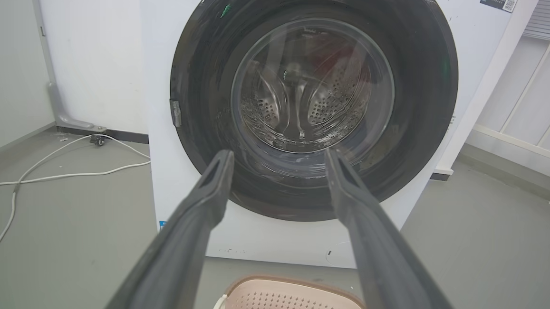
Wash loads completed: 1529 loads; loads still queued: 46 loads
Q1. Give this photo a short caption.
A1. Gripper facing a front-loading washing machine

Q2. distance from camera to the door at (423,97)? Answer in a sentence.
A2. The z-distance from the camera to the door at (423,97) is 15.2 inches.

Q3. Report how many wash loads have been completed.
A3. 1529 loads have been completed.

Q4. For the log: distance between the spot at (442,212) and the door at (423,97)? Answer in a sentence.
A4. The spot at (442,212) and the door at (423,97) sit about 33.4 inches from each other.

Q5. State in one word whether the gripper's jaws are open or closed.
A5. Open

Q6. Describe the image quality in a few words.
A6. Slightly hazy, with low contrast

